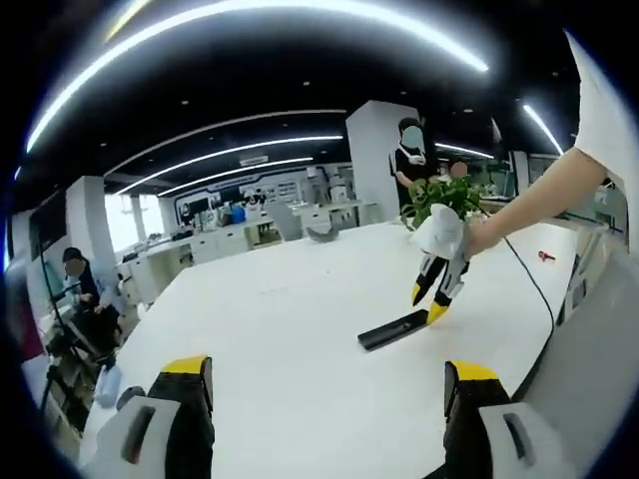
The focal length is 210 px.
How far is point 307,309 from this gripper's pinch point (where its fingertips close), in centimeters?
36.3

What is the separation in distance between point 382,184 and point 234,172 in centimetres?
363.0

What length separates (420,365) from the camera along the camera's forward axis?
26.6 cm

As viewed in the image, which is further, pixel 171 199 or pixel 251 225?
pixel 171 199

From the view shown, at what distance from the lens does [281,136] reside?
373.6cm

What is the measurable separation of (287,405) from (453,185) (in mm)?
846

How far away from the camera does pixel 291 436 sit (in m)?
0.184

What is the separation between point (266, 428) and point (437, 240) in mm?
347

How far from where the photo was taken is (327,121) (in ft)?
11.608

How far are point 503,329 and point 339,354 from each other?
1.006 feet

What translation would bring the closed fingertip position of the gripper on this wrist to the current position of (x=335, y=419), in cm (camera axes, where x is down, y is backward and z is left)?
(15.4, -8.2, -0.9)

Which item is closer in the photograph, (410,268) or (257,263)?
(410,268)

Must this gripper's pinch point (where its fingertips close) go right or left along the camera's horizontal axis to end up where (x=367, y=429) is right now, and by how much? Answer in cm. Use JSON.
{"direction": "right", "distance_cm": 4.7}

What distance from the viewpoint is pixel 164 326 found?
44.0cm

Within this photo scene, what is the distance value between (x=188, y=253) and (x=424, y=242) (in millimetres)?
3253

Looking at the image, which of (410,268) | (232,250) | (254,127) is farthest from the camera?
(254,127)

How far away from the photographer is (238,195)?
4480mm

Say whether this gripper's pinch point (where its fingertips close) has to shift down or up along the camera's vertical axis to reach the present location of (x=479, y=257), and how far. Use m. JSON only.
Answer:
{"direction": "up", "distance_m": 0.046}

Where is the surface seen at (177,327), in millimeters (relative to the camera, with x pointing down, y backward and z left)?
(193, -437, 415)

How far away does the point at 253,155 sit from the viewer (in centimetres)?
433.1

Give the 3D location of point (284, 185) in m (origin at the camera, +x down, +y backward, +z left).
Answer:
(-1.693, -4.715, 1.097)

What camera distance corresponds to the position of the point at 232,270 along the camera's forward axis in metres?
0.830

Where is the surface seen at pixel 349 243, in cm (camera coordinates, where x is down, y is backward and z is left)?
(-5.7, -94.8, -8.8)

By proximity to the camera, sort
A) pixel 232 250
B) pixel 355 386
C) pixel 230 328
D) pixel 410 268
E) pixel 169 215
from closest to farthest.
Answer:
pixel 355 386 < pixel 230 328 < pixel 410 268 < pixel 232 250 < pixel 169 215

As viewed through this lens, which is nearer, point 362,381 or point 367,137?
point 362,381

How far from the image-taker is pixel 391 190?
2739mm

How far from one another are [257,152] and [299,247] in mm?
4353
